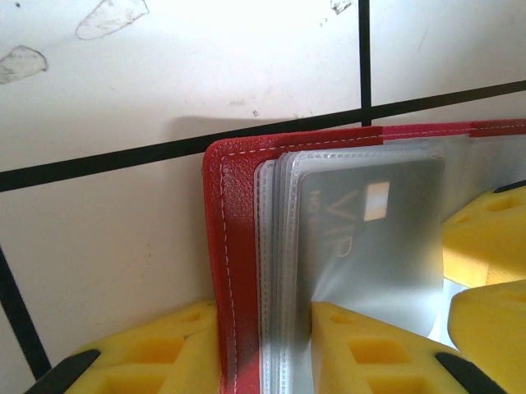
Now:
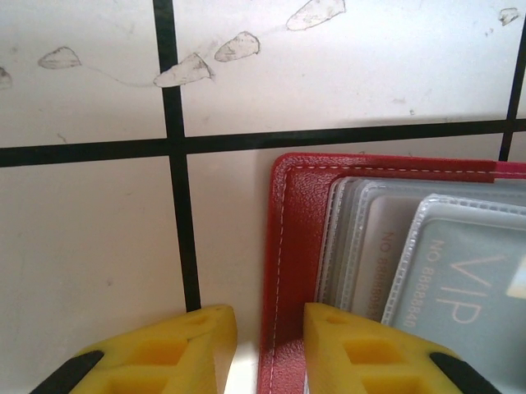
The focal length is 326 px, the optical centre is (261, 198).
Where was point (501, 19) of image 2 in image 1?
[334, 8]
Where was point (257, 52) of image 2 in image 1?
[45, 68]
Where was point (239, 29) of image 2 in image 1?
[12, 45]
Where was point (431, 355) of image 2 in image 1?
on the gripper
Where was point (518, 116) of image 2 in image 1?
[373, 104]
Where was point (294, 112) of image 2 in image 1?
[112, 131]
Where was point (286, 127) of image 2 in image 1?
[106, 148]
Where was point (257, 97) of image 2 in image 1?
[59, 119]
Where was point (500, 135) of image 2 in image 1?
[358, 124]
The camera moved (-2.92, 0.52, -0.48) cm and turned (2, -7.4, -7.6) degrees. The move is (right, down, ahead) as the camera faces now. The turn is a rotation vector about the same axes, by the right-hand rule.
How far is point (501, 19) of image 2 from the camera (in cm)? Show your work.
In image 1: (334, 8)
Lens distortion: small
Without the rotation = (334, 8) rotated by (-2, 7.4, 7.6) degrees = (403, 29)
Shift in x = 403 - 501 = -98 px
Pixels from centre = 403 - 261 = 142 px
Depth = (focal length * move right - pixels from centre * move ahead) / shift = (326 * (-2.92) - 142 * (-0.48)) / (-98) = (-951.92 - (-68.16)) / (-98) = -883.76 / (-98) = 9.0 cm
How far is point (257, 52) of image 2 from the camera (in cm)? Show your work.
In image 1: (45, 68)
Lens distortion: small
Without the rotation = (45, 68) rotated by (-2, 7.4, 7.6) degrees = (120, 67)
Shift in x = 120 - 257 = -137 px
Pixels from centre = 120 - 261 = -141 px
Depth = (focal length * move right - pixels from centre * move ahead) / shift = (326 * (-2.92) - (-141) * (-0.48)) / (-137) = (-951.92 - 67.68) / (-137) = -1019.6 / (-137) = 7.4 cm
